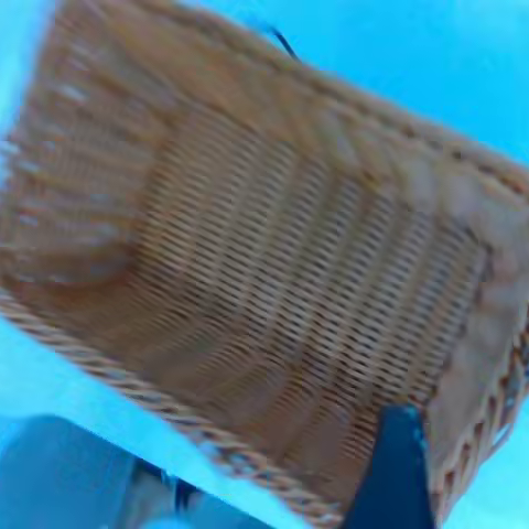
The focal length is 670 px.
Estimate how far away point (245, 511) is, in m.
0.502
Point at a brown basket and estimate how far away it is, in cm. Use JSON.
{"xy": [282, 276], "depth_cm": 44.3}
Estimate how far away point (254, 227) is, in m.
0.448
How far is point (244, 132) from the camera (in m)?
0.444
